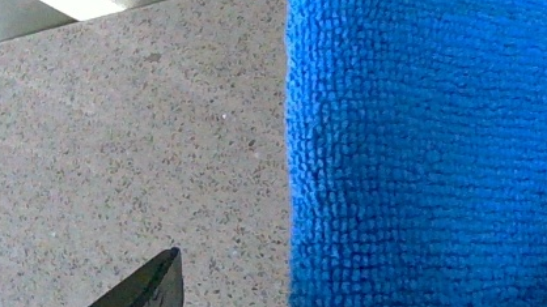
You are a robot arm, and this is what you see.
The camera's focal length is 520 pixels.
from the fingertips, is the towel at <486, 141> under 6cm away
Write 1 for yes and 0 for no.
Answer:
1
